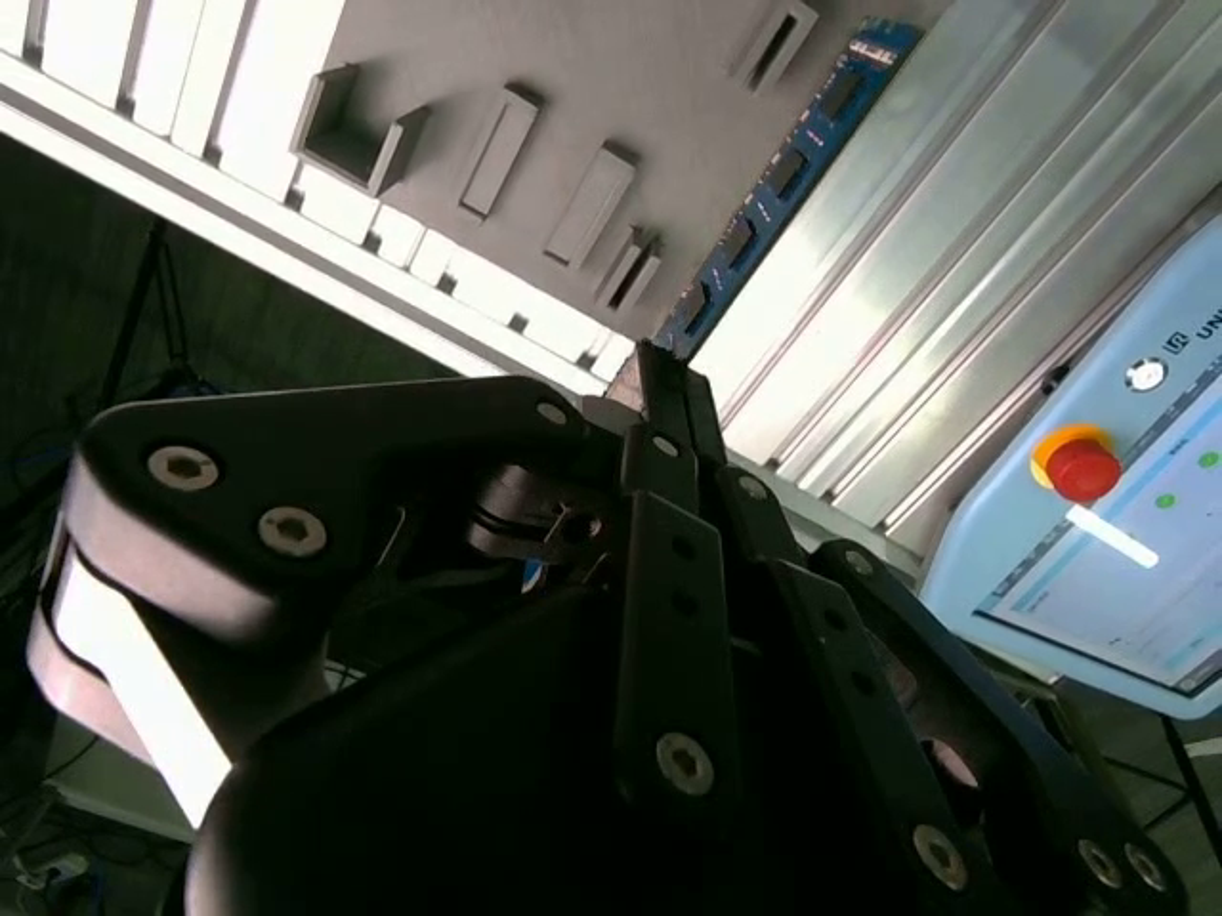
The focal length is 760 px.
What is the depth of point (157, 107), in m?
0.334
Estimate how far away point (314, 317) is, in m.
1.257
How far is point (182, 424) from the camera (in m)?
0.077
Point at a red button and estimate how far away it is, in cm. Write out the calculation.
Position in the image: (1083, 472)
Endpoints: (1059, 493), (1105, 447)
Size in pixels = √((1105 - 1059)² + (493 - 447)²) = 65 px
Actual size ≈ 2.8 cm
Depth = focal length · actual size / size in pixels = 760 · 2.8 / 65 = 32.7 cm
